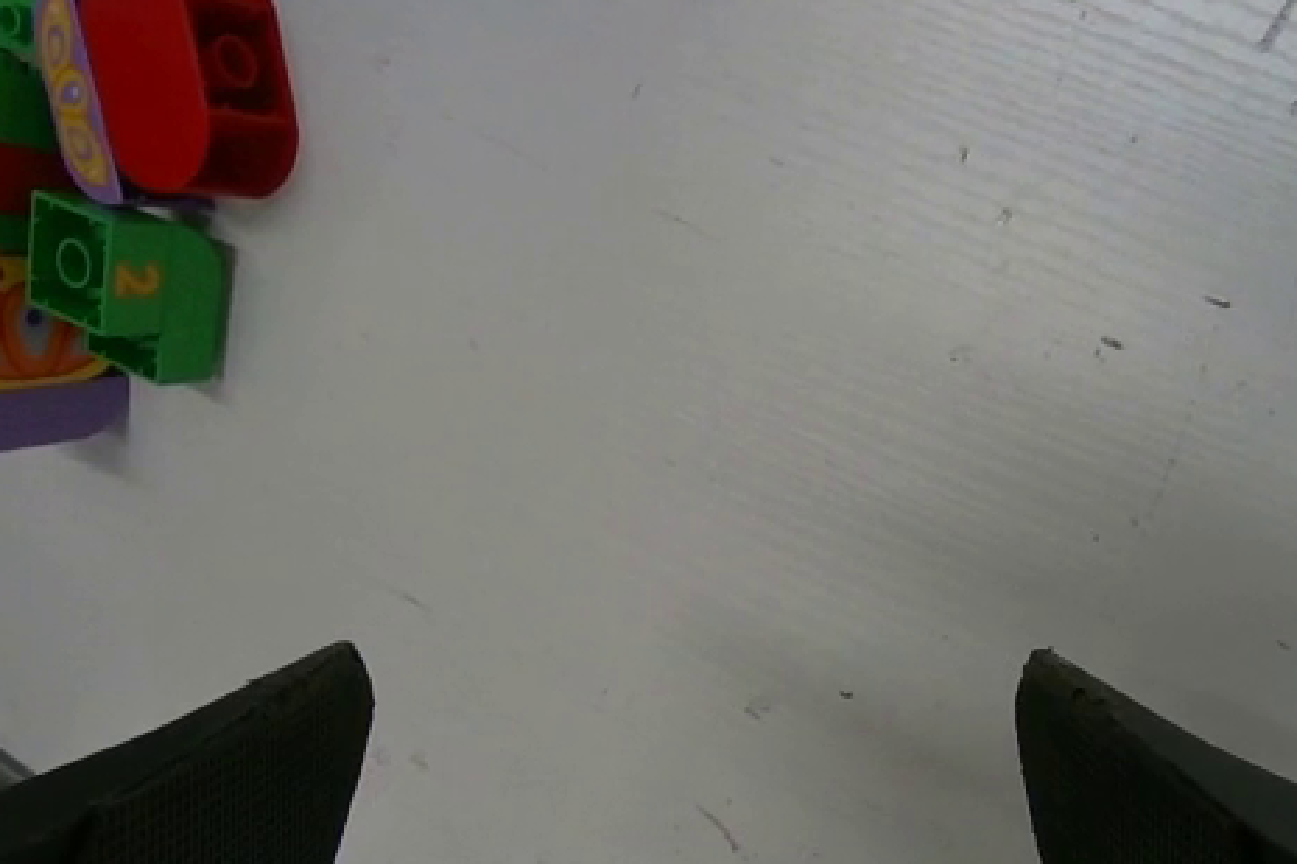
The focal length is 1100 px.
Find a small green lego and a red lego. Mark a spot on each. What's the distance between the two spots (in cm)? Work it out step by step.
Small green lego: at (141, 281), depth ~ 30.0 cm
Red lego: at (180, 32), depth ~ 27.6 cm
Gap across the image ~ 6.2 cm
Depth gap = 30.0 - 27.6 = 2.4 cm
Distance = sqrt(gap across the image**2 + depth gap**2) = sqrt(6.2**2 + 2.4**2) = 6.6 cm
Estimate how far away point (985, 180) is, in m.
0.235
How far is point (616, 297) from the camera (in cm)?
27.8
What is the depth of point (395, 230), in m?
0.300
